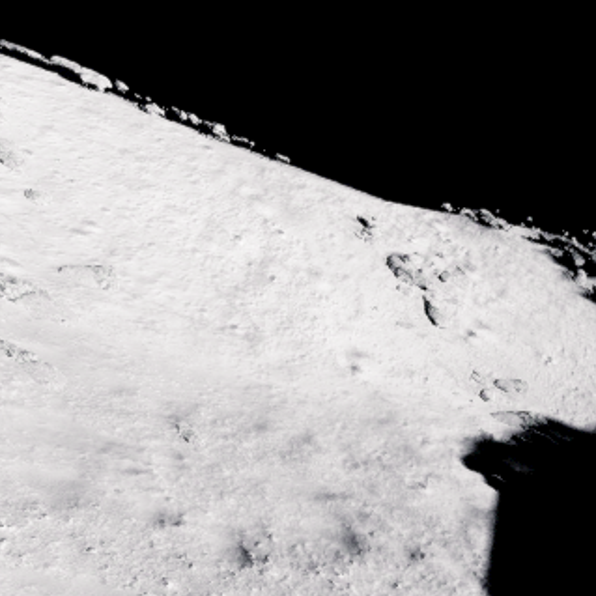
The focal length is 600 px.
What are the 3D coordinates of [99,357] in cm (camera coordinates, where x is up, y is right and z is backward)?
(-126, -394, -1233)

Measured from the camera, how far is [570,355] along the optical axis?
87.7ft

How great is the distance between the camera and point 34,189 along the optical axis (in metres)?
19.6

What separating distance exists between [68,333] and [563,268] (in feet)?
102

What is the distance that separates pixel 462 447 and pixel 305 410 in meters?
4.80

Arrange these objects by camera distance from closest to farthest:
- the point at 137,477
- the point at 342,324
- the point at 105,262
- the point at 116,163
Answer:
the point at 137,477 < the point at 105,262 < the point at 342,324 < the point at 116,163

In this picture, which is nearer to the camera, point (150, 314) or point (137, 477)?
point (137, 477)

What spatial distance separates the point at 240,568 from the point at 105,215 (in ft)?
52.5

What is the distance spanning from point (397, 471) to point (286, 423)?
275 cm

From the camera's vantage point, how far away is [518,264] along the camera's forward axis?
3480 centimetres

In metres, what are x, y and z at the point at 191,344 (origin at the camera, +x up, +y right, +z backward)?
(-1.26, -2.68, -15.57)

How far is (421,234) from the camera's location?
34759 millimetres

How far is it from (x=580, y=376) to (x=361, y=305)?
10.2 metres

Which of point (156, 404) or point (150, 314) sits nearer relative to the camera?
point (156, 404)

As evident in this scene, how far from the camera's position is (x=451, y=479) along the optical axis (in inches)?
542

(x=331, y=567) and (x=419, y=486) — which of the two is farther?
(x=419, y=486)

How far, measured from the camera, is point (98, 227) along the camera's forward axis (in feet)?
65.0

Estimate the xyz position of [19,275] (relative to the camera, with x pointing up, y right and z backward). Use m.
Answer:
(0.43, -6.30, -14.37)

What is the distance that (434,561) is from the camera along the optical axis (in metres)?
9.12

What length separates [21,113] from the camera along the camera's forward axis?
24048 millimetres

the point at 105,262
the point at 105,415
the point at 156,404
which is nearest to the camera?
the point at 105,415

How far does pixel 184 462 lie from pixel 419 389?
11.7m

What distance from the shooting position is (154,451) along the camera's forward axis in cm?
968
